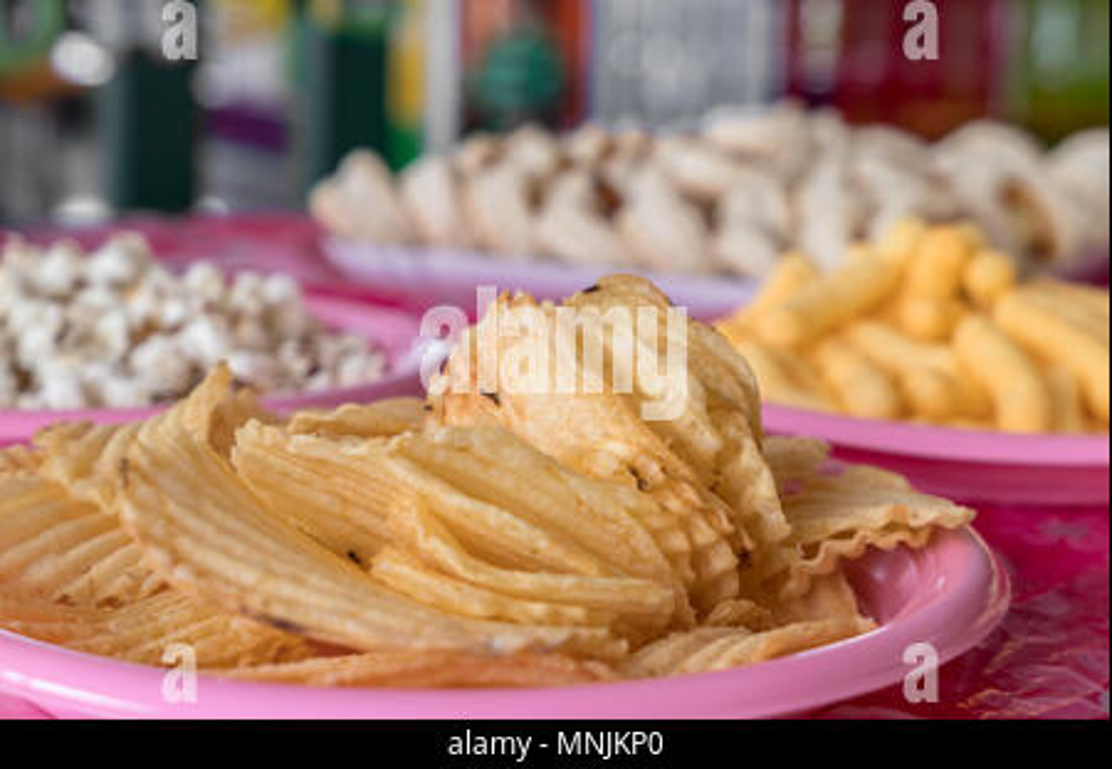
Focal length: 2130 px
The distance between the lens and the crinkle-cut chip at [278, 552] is 286 millimetres.
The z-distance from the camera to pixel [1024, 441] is 383 millimetres.
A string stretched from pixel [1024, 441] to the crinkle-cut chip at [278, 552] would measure 156 millimetres.
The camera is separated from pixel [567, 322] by 303 millimetres.
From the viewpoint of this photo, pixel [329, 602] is 281 millimetres away.
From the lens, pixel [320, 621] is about 280 millimetres away.
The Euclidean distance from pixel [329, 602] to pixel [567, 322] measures 54 millimetres.
